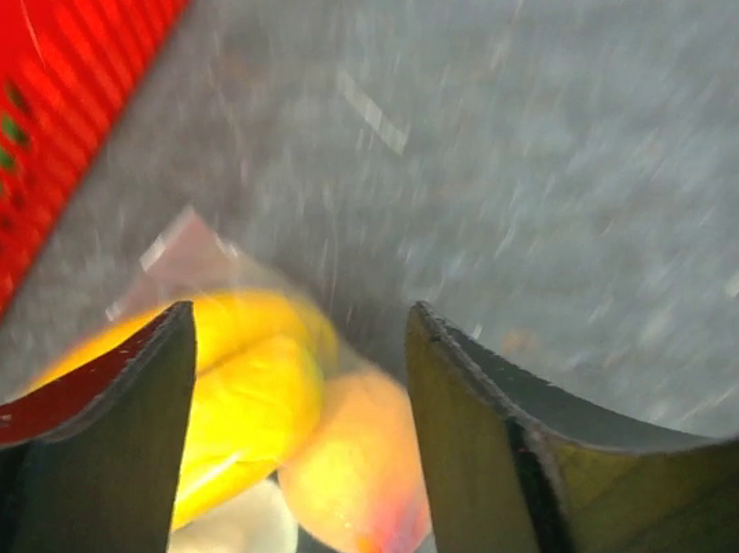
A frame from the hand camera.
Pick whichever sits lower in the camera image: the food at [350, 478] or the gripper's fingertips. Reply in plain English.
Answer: In the camera image, the food at [350, 478] appears lower than the gripper's fingertips.
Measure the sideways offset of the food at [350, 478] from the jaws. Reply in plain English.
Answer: The TCP must translate sideways to align with the food at [350, 478], by 0.020 meters right.
